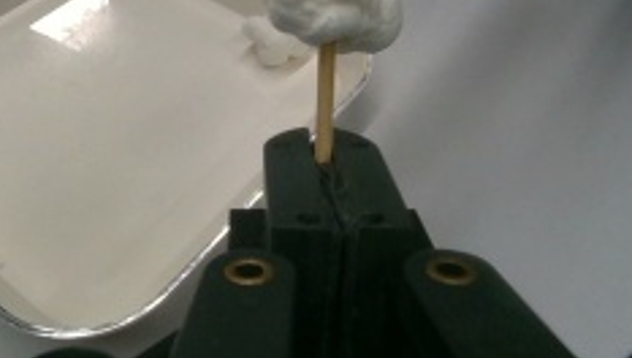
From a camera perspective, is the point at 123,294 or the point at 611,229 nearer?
the point at 123,294

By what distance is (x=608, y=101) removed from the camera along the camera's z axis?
0.230 m

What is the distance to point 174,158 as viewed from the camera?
0.632 ft

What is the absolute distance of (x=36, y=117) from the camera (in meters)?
0.196

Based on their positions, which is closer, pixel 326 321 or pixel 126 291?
pixel 326 321

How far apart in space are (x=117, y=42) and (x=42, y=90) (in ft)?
0.118

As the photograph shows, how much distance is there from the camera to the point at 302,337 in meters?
0.081

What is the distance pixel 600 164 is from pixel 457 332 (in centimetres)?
17.1

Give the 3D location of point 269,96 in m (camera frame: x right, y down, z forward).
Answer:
(-0.017, -0.030, 0.213)

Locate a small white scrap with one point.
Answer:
[269, 42]

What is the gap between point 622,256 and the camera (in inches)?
7.49

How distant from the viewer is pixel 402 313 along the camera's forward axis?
7.4 cm

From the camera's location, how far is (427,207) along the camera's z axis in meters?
0.194

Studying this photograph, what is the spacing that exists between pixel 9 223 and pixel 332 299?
0.428ft

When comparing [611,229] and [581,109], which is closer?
[611,229]

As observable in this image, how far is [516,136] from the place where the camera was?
215mm

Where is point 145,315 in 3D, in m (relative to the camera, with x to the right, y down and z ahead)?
(-0.042, 0.034, 0.144)
